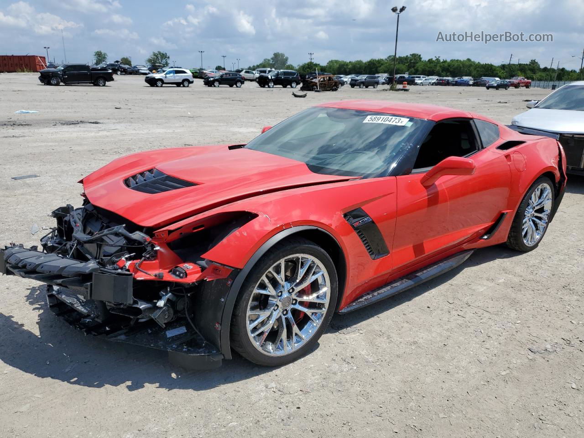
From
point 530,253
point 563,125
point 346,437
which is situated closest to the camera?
point 346,437

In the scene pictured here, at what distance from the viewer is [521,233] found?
4.95 metres

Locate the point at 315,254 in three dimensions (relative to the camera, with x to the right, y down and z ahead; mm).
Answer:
(144, 219, 2986)

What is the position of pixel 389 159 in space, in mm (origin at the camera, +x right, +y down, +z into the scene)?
(729, -440, 3631)

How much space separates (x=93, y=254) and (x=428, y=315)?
8.13ft

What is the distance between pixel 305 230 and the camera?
9.57ft

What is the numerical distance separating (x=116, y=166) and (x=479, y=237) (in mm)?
3261

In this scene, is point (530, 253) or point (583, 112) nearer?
point (530, 253)

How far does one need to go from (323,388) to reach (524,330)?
1733 mm

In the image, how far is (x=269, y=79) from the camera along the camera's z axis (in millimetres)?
46469

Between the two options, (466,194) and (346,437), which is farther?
(466,194)

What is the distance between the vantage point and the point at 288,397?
2.76 meters

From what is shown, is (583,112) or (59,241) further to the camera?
(583,112)

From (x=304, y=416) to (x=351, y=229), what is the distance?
118cm

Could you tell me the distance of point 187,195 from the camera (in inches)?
120

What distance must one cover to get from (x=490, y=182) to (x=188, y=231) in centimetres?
281

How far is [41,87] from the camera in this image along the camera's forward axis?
99.7 feet

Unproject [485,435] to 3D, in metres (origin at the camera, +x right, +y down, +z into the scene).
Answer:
(1.01, 1.13, 2.54)

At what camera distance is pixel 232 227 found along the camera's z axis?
279 cm

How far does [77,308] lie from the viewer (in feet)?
9.71

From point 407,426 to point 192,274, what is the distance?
140 centimetres

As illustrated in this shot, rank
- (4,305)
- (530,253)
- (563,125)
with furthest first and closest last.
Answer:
(563,125)
(530,253)
(4,305)

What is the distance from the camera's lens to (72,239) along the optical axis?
10.2 feet
